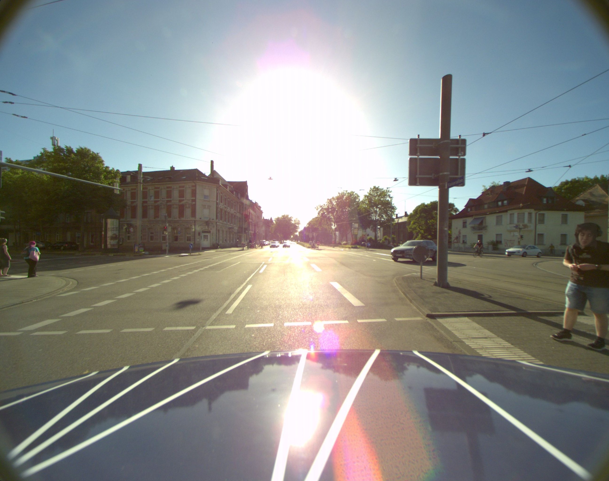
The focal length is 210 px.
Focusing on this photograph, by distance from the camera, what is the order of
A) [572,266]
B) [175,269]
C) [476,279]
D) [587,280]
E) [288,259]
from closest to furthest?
[587,280] < [572,266] < [476,279] < [175,269] < [288,259]

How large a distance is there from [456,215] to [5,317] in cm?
5910

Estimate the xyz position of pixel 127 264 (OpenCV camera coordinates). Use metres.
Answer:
(-12.83, 1.52, 15.37)

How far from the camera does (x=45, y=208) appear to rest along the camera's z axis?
23484mm

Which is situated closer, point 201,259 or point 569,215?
point 201,259

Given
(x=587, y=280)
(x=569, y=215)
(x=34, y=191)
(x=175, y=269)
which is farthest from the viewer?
(x=569, y=215)

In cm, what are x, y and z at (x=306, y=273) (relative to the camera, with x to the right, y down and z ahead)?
(5, 152, 1053)

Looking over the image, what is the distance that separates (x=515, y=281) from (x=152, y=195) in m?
46.2

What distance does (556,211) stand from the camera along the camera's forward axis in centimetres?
3496

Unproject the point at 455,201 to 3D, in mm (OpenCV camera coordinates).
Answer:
(37538, -10419, 53614)

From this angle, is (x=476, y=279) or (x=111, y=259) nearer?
(x=476, y=279)

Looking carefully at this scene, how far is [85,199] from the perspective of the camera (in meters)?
24.8

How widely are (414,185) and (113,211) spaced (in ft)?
104

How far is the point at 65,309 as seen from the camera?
17.6 feet

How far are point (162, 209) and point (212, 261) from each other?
91.2 feet

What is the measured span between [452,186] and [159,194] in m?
42.6

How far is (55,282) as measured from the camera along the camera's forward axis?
877 centimetres

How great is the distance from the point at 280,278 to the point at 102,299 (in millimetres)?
5720

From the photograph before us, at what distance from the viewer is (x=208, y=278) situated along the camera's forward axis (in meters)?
9.45

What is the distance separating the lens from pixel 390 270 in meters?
11.1

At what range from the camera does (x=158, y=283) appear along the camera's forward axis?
866cm

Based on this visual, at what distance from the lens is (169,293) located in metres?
6.95

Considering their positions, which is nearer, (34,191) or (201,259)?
(201,259)
